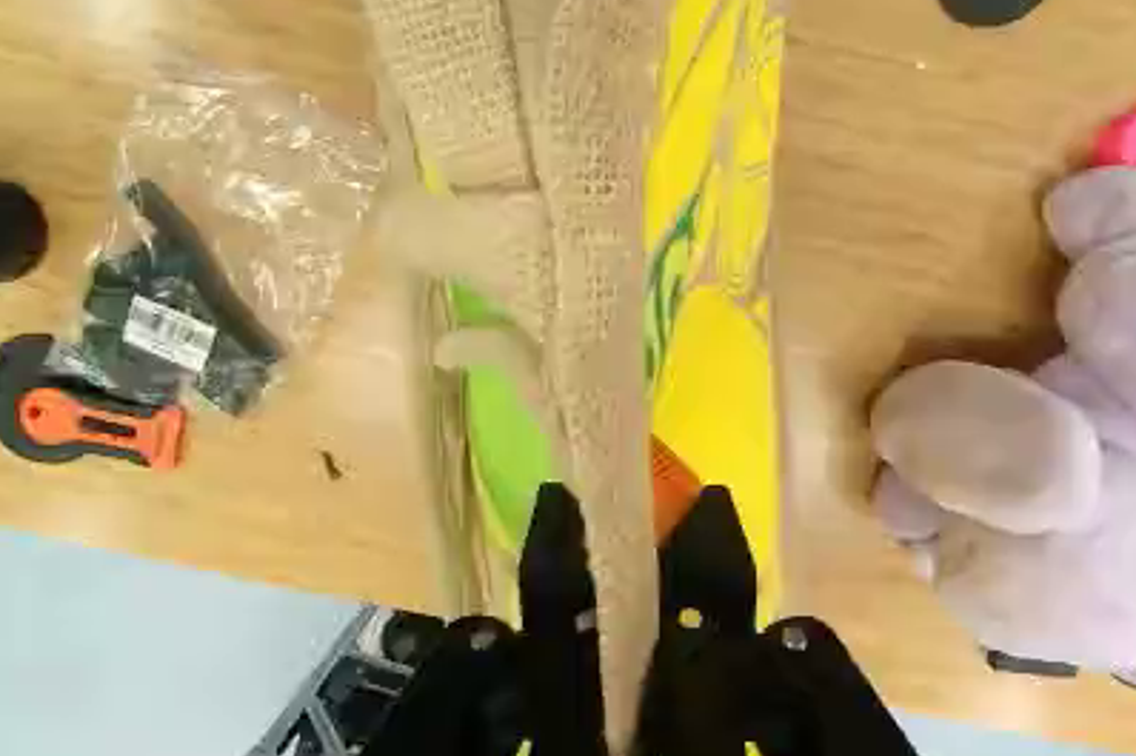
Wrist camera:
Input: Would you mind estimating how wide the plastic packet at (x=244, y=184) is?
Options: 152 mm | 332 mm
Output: 152 mm
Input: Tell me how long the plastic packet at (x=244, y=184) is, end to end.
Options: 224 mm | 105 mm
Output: 224 mm
